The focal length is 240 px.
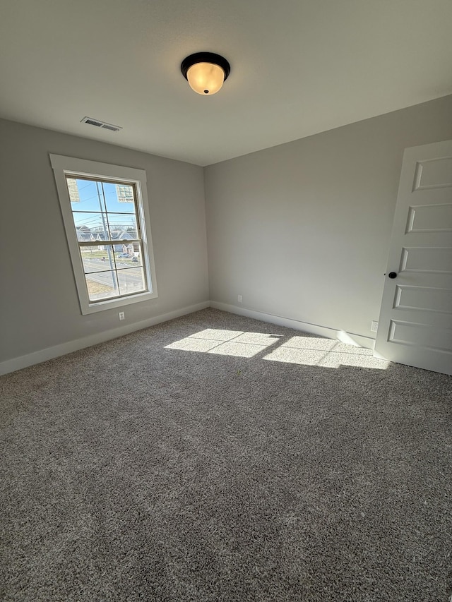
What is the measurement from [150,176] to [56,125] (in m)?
1.21

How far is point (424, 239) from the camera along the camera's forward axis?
234 cm

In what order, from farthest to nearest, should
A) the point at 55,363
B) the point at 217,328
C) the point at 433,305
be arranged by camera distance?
the point at 217,328 → the point at 55,363 → the point at 433,305

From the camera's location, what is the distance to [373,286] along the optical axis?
282cm

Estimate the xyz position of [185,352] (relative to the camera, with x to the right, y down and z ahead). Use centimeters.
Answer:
(-51, 65, 306)

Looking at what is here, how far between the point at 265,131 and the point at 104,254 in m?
2.53

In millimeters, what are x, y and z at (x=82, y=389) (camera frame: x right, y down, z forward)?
(-1407, 871, 2381)

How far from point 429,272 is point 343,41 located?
202cm

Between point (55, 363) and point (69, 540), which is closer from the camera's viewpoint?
point (69, 540)

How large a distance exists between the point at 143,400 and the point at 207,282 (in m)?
2.84

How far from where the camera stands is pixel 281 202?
3.39 m

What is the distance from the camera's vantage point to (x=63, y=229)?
112 inches

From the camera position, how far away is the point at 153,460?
5.33 feet

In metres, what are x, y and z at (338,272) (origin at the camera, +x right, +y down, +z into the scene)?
(1.42, -0.37, 3.07)

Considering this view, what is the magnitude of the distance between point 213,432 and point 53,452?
1.13 m

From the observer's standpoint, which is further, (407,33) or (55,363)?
(55,363)

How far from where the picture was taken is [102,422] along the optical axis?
1.97 m

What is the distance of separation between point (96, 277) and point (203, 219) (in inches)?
81.3

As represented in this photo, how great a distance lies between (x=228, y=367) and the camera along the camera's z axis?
8.93 ft

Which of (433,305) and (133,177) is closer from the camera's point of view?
(433,305)

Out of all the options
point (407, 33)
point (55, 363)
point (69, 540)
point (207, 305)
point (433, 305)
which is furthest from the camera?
point (207, 305)

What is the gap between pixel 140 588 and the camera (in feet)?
3.36

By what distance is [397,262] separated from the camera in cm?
251
